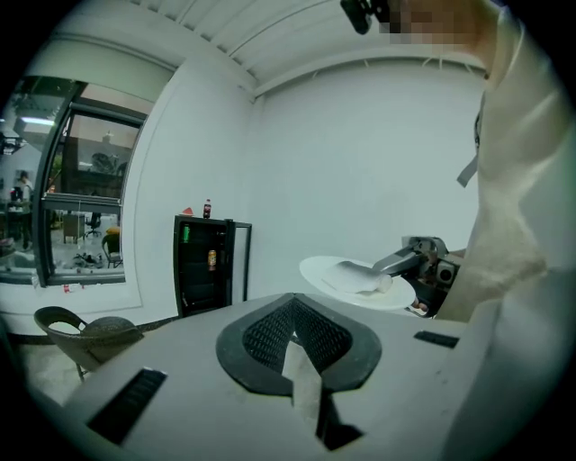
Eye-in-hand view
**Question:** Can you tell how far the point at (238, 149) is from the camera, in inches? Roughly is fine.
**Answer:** Looks like 48 inches.

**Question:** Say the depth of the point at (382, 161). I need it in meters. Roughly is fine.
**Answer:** It's roughly 0.71 meters from the lens.

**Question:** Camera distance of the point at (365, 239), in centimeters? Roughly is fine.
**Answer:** I'd estimate 76 centimeters.

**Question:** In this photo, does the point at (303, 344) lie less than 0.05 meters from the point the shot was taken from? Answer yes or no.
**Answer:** No

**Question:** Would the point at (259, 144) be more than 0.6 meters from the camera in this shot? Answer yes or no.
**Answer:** Yes

